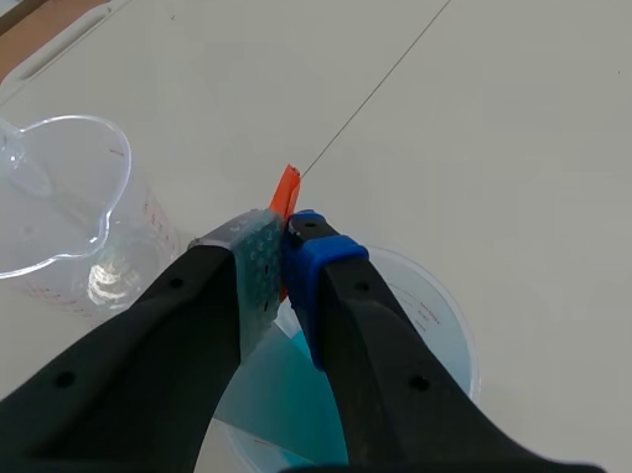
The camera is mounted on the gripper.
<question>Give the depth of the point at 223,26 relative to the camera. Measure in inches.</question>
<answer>roughly 15.6 inches</answer>
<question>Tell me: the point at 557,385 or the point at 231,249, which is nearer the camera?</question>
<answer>the point at 231,249</answer>
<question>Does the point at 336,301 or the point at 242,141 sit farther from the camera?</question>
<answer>the point at 242,141</answer>
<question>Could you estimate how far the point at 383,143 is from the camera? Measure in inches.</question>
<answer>roughly 12.4 inches</answer>
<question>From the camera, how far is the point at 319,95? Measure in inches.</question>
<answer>roughly 13.5 inches</answer>
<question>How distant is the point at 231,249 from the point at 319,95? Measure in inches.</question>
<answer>roughly 10.3 inches</answer>
